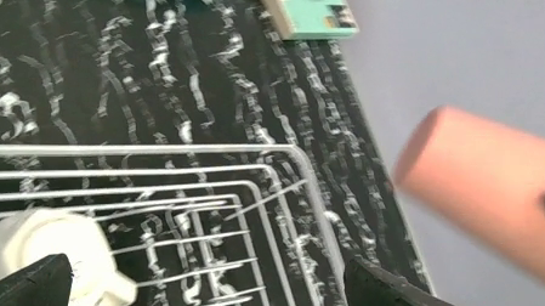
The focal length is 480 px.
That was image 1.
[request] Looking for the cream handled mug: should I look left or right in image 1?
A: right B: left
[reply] B
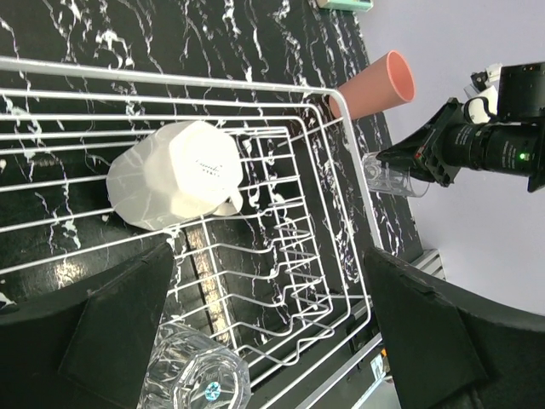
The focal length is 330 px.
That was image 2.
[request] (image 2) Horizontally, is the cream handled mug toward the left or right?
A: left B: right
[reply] A
